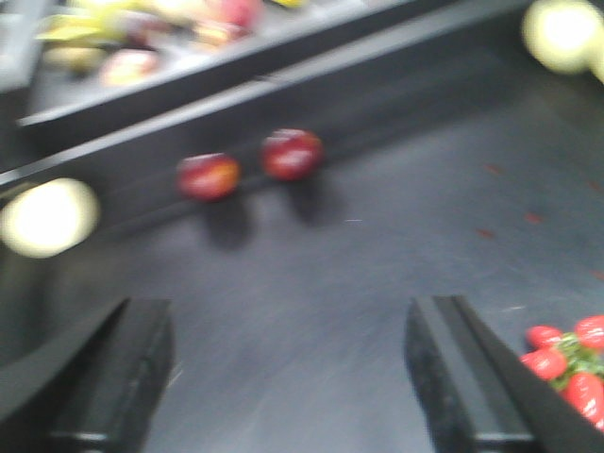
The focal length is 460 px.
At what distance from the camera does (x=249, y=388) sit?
0.41 meters

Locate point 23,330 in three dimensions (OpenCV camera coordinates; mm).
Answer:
(-283, 132, 494)

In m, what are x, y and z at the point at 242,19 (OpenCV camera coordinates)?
(-0.084, -0.317, 0.794)

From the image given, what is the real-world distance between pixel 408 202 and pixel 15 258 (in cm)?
45.7

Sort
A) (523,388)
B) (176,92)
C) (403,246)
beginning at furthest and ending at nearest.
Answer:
(176,92) > (403,246) > (523,388)

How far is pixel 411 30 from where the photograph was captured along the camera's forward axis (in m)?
0.62

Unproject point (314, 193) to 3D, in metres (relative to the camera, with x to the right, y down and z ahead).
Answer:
(0.028, -0.014, 0.554)

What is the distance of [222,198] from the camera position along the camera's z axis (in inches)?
23.01

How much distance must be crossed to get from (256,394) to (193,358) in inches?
2.97

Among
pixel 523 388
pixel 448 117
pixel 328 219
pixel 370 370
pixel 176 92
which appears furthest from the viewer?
pixel 176 92

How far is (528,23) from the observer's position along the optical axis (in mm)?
634

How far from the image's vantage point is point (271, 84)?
612 mm

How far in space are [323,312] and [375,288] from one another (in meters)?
0.06

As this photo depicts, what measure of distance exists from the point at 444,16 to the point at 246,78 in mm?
290

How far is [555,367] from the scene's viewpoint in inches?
12.68

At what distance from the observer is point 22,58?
0.84 m

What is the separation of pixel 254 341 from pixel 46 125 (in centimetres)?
45.9

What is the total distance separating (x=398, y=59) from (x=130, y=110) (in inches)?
15.36

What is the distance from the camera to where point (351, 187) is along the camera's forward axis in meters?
0.55

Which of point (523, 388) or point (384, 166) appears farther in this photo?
point (384, 166)

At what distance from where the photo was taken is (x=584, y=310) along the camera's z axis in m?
0.39

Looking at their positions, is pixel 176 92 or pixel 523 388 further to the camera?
pixel 176 92

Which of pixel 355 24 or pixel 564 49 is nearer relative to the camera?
pixel 564 49
